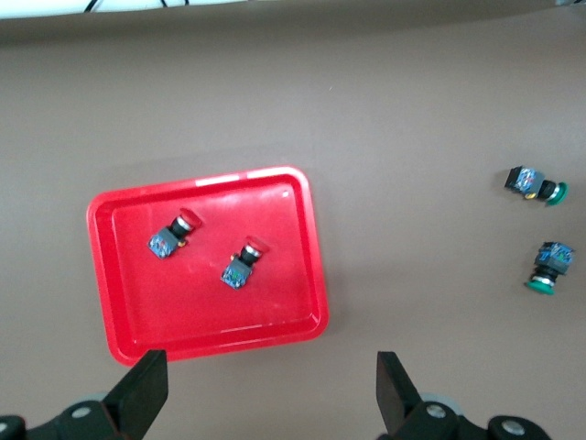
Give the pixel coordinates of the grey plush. can't see any grey plush
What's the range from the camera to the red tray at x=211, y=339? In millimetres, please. 549
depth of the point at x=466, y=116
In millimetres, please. 557
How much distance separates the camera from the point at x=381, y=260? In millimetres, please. 561
